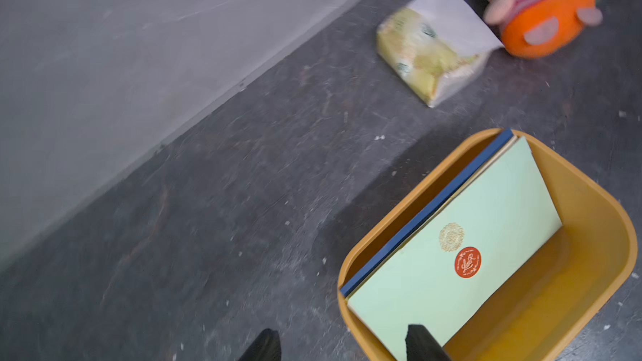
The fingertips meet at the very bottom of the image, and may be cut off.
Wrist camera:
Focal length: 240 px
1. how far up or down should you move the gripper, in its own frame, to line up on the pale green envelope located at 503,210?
down: 2.1 centimeters
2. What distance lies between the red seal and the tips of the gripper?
18.6 centimeters
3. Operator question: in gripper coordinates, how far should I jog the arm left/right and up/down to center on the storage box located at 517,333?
right: 15.9 centimeters; down: 10.8 centimeters
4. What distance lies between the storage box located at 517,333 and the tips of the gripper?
21.0 centimeters
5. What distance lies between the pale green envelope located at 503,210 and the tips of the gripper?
21.5 centimeters
